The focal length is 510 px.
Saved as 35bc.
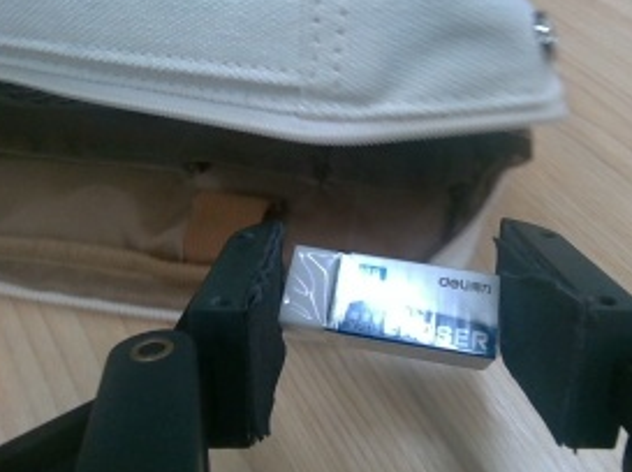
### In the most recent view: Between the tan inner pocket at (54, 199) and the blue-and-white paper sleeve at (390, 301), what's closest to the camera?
Of the tan inner pocket at (54, 199) and the blue-and-white paper sleeve at (390, 301), the one in front from the camera's view is the blue-and-white paper sleeve.

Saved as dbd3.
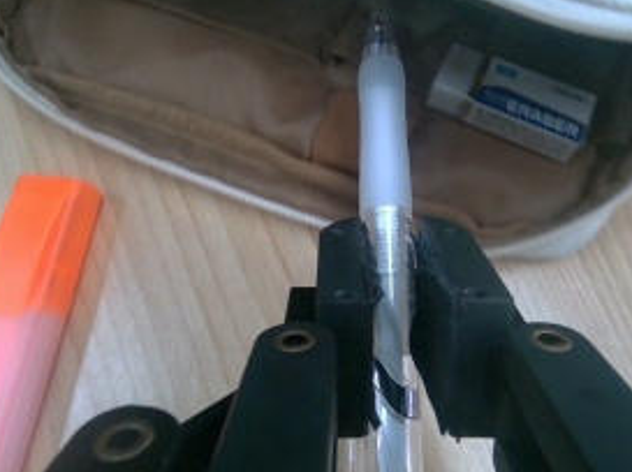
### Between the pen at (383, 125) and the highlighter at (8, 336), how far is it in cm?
The vector from the highlighter at (8, 336) to the pen at (383, 125) has a length of 11.2 centimeters.

